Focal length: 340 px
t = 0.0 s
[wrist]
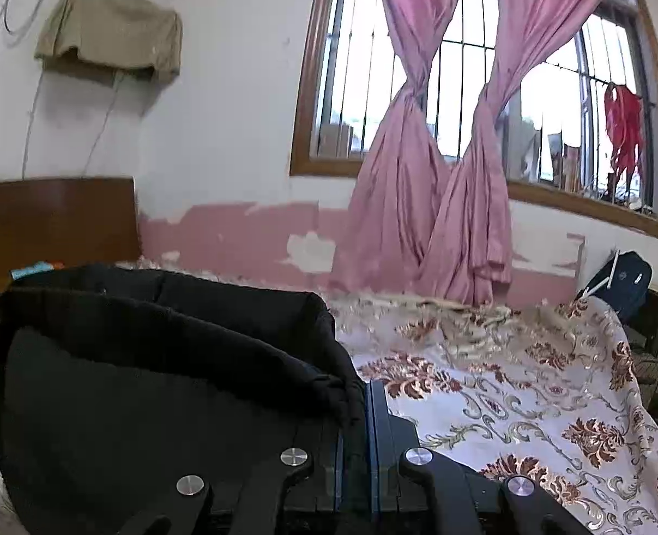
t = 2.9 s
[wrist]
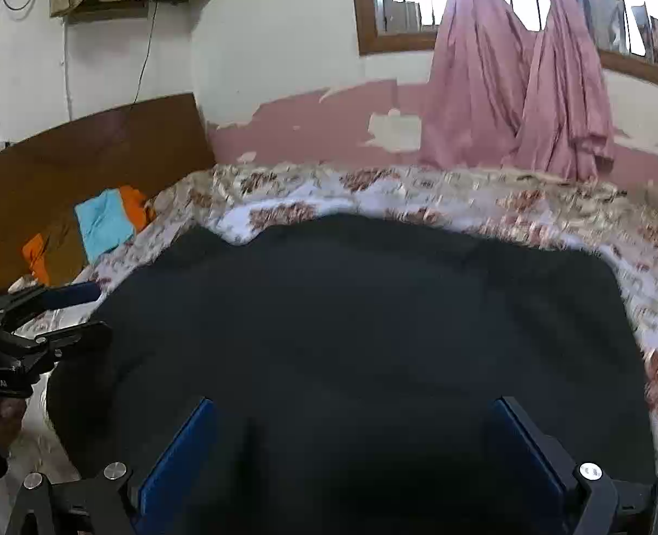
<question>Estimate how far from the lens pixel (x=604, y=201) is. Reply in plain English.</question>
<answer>The camera is 69.8 centimeters from pixel (x=604, y=201).</answer>
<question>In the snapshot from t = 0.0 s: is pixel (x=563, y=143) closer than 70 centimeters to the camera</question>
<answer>No.</answer>
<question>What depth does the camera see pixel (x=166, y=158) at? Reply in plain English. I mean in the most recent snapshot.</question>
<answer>It's roughly 133.3 centimeters from the lens.</answer>
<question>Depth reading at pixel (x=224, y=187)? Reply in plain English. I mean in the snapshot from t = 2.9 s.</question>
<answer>126.3 centimeters or so.</answer>
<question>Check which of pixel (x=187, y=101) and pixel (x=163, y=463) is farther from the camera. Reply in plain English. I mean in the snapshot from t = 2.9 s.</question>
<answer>Farther: pixel (x=187, y=101)</answer>
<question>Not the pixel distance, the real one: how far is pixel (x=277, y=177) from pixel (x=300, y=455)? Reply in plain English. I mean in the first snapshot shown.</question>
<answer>Somewhere around 137.9 centimeters.</answer>
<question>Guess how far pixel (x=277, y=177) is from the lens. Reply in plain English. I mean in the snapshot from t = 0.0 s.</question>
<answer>Somewhere near 137.0 centimeters.</answer>
